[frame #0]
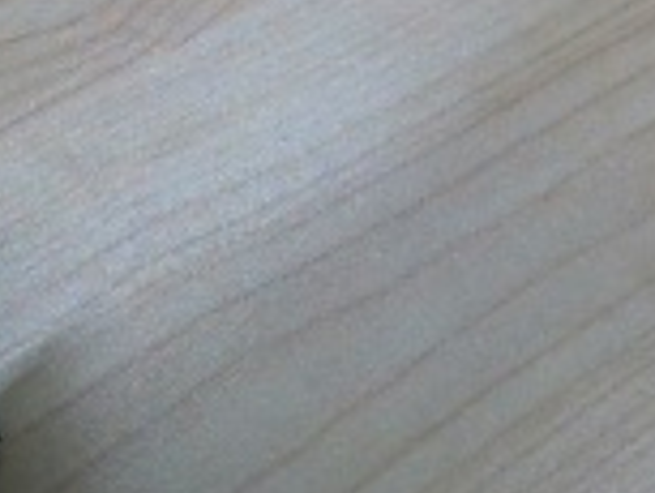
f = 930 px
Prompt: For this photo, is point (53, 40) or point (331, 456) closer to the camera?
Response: point (331, 456)

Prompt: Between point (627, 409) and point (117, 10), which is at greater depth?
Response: point (117, 10)

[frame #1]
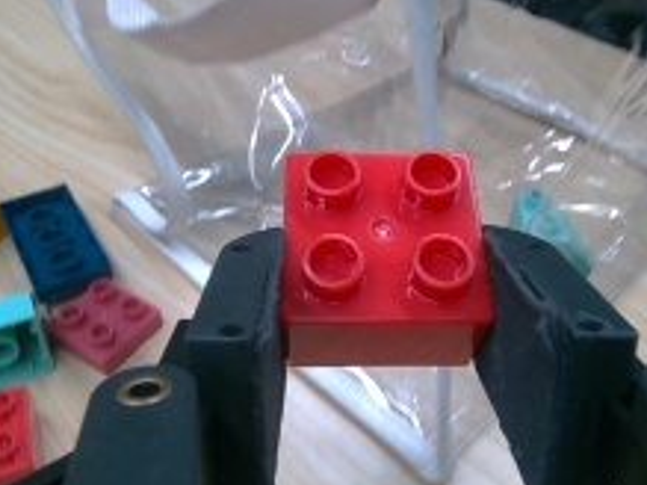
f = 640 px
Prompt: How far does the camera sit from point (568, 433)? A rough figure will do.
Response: 0.07 metres

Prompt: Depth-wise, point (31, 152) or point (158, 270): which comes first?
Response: point (158, 270)

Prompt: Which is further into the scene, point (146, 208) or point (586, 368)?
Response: point (146, 208)

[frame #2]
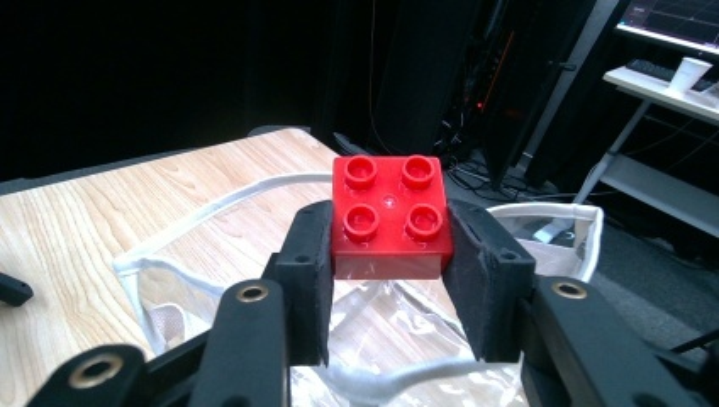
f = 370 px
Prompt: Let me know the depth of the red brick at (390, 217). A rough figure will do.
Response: 0.10 metres

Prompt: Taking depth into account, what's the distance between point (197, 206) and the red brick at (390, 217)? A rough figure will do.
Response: 0.43 metres

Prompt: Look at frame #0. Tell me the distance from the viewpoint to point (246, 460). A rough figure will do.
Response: 0.09 metres

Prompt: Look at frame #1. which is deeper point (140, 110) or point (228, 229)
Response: point (228, 229)

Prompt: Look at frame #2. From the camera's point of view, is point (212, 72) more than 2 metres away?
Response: no

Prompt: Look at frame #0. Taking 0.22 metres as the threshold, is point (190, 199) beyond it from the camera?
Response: no

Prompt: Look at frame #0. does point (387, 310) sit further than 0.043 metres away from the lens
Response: yes

